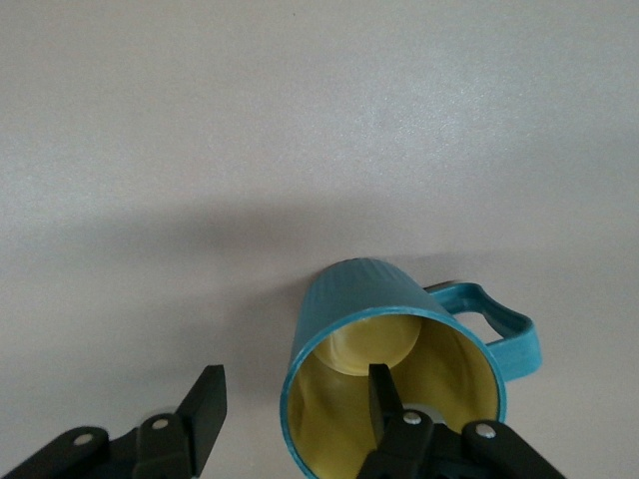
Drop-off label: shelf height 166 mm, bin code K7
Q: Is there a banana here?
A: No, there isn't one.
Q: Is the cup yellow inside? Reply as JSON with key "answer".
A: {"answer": "yes"}
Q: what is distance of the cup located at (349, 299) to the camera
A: 5.8 inches
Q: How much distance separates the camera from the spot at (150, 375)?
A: 9.3 inches
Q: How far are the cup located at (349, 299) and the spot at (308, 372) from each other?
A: 3.3 inches
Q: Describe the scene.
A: A blue mug with a yellow interior sits on a plain pale grey surface, its opening facing the camera and its handle to the right. Two black gripper fingers reach in from the bottom edge, one of them in front of the mug's opening. Soft shadows fall on the surface behind and to the left of the mug.
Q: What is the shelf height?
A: 166 mm
